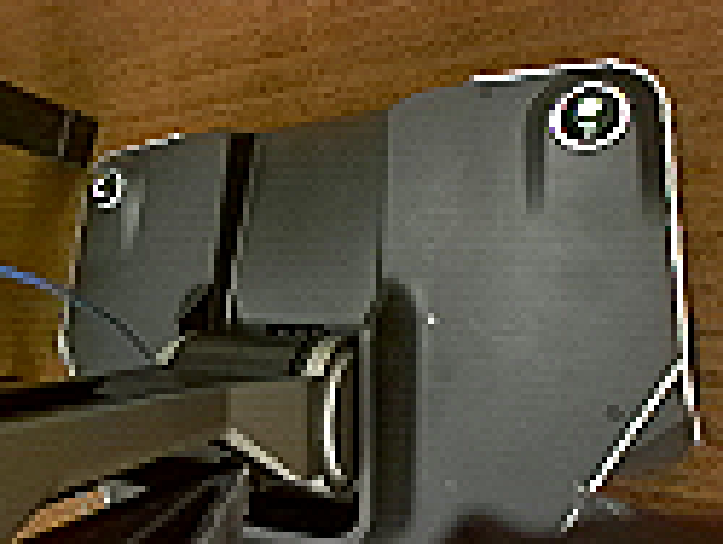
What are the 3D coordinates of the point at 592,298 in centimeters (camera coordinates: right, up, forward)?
(17.7, -2.0, 41.4)

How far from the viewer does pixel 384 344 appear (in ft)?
1.494

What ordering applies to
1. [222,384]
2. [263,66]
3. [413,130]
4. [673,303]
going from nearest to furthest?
[222,384] → [673,303] → [413,130] → [263,66]

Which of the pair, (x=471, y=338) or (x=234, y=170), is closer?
(x=471, y=338)

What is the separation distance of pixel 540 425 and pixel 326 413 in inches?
6.47

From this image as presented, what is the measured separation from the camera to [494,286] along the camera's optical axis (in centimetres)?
43.9

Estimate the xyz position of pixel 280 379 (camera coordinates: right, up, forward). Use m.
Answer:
(-0.057, -0.075, 0.366)

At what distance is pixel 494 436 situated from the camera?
0.417 meters

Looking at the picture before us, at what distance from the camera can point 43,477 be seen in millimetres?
200

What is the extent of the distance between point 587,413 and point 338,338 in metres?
0.193

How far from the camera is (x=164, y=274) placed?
1.898 ft

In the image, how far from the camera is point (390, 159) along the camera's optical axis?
1.624ft

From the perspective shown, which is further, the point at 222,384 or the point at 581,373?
the point at 581,373

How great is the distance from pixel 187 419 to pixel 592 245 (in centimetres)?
32.4

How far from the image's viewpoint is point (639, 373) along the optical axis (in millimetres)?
394

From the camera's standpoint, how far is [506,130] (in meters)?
0.458

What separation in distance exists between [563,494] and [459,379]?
110mm

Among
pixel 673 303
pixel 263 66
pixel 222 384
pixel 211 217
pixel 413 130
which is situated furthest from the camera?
pixel 263 66

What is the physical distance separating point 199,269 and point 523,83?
1.203ft

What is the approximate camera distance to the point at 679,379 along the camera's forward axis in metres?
0.386

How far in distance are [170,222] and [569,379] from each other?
0.443 metres

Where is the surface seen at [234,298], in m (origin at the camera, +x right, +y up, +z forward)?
(-0.141, -0.029, 0.570)

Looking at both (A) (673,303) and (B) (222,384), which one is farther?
(A) (673,303)
